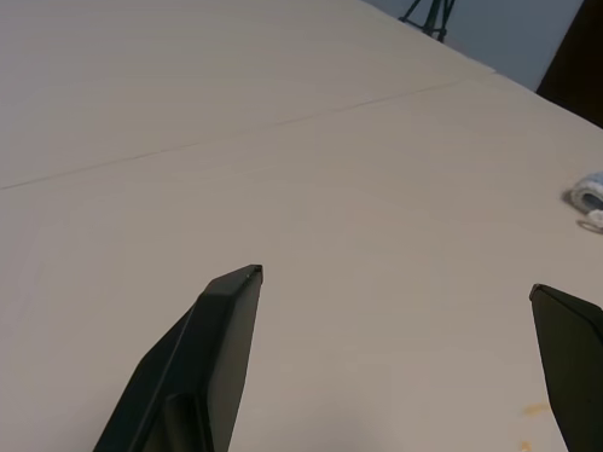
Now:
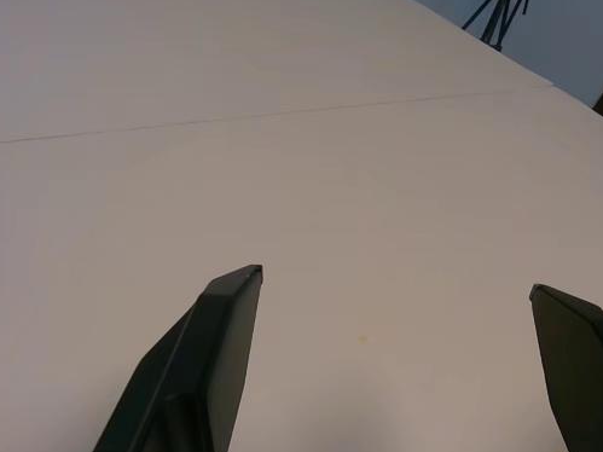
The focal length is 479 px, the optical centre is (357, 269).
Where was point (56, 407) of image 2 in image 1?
[56, 448]
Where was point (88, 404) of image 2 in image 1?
[87, 440]
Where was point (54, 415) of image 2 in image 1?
out of view
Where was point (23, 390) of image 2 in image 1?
[21, 436]
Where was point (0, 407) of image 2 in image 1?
out of view
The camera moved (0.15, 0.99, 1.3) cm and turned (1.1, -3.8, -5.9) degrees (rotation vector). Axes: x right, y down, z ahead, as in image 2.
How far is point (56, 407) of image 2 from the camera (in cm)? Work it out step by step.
Same point in image 1: (56, 448)
Lens distortion: small
Corrected for the turn = (56, 448) rotated by (-1.1, 3.8, 5.9) degrees = (80, 422)
Disparity in x = 80 - 56 = 24 px
Pixels from centre = 80 - 357 = -277 px
Depth = (focal length * move right - pixels from centre * move ahead) / disparity = (479 * 0.15 - (-277) * 1.3) / 24 = (71.85 - (-360.1)) / 24 = 431.95 / 24 = 18.0 cm
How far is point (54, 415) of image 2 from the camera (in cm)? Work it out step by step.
Same point in image 1: out of view, so can't triangulate
Estimated depth ≈ 18.3 cm
